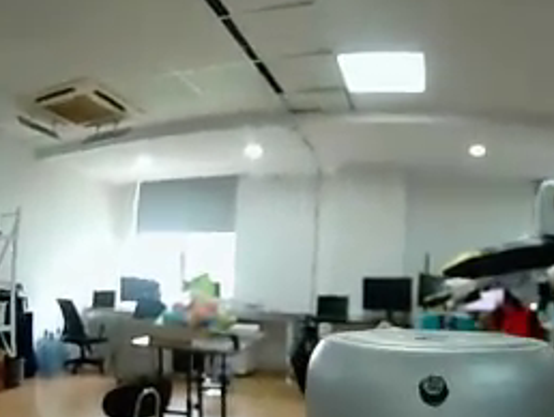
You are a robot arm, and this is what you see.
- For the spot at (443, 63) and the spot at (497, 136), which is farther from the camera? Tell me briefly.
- The spot at (497, 136) is deeper.
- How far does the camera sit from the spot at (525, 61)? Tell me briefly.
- About 2.75 meters.
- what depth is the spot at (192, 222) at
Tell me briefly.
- Roughly 5.41 meters from the viewpoint.
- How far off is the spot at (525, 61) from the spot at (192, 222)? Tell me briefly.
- Roughly 3.97 meters.
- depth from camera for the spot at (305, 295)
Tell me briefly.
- Roughly 5.00 meters.
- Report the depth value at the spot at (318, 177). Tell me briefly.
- Looks like 5.22 meters.
